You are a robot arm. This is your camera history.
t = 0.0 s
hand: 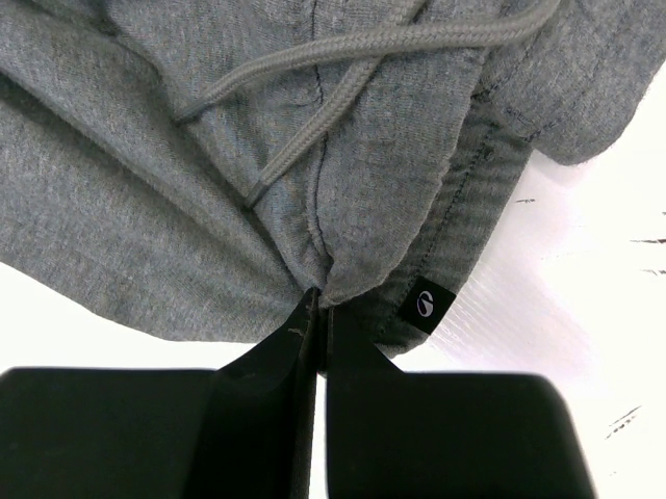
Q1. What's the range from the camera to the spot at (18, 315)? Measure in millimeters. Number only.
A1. 180

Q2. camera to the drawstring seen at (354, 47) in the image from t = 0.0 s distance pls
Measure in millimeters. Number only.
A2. 114

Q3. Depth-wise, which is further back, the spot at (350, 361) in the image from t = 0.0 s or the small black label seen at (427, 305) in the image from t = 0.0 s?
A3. small black label seen at (427, 305) in the image from t = 0.0 s

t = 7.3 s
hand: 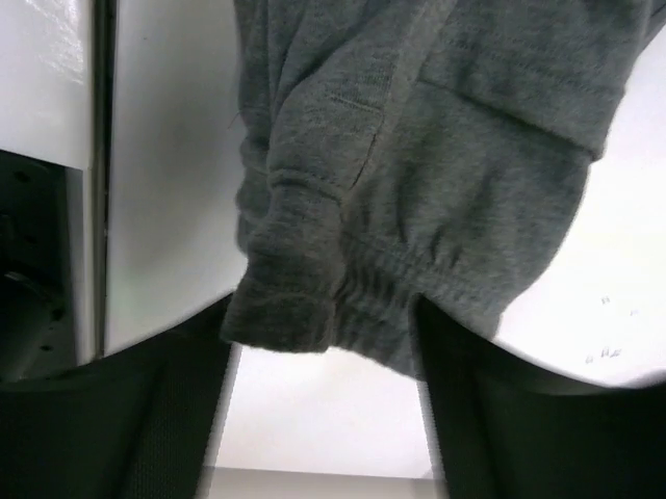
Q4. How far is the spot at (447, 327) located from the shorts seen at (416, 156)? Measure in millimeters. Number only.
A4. 79

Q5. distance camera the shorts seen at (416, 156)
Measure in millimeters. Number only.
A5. 161

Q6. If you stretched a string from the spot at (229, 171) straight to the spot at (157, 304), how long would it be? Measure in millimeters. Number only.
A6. 120

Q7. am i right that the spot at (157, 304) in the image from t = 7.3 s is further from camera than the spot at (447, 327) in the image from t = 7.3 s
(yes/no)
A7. yes

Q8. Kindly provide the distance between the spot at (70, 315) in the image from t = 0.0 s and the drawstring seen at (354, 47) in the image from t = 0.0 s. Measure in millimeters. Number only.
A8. 164

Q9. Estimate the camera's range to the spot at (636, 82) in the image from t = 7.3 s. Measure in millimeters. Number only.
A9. 195

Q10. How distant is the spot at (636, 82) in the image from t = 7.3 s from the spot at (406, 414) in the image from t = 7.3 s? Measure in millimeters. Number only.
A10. 337

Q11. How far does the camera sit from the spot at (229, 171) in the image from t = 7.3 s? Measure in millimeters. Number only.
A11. 212

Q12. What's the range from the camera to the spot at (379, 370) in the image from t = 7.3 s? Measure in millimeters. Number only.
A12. 351

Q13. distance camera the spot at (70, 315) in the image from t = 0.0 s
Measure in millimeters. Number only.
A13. 179

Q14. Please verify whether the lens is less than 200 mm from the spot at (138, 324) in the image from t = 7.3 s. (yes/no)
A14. no

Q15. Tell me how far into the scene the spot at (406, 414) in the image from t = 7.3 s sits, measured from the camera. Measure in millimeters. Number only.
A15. 409

